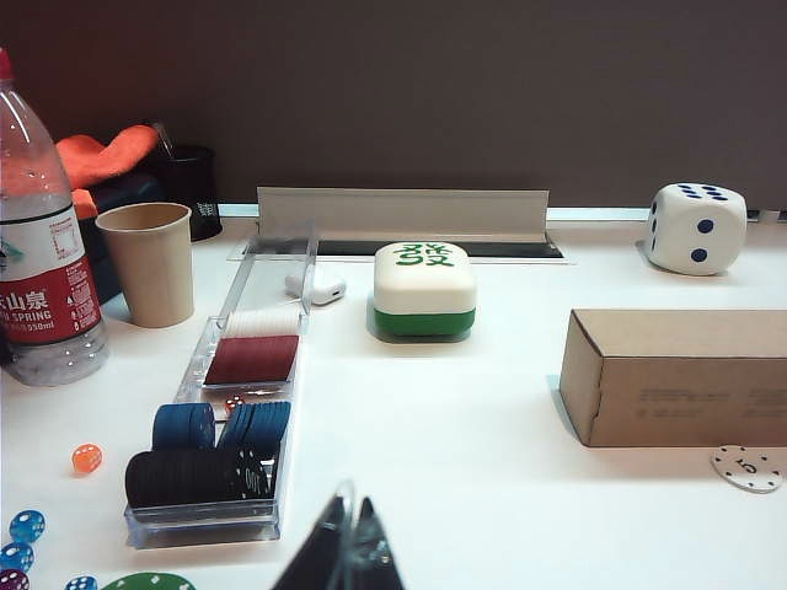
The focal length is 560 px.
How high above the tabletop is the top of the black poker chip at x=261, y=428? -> roughly 3.9cm
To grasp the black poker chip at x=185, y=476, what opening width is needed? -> roughly 2.7cm
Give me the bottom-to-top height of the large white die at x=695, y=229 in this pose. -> roughly 8.0cm
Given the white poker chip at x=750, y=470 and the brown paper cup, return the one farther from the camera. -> the brown paper cup
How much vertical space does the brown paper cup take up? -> roughly 9.2cm
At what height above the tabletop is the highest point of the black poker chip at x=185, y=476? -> roughly 4.2cm
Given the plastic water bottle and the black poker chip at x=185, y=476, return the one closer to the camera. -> the black poker chip
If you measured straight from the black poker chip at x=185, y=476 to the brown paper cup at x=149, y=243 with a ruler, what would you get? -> roughly 23.5cm
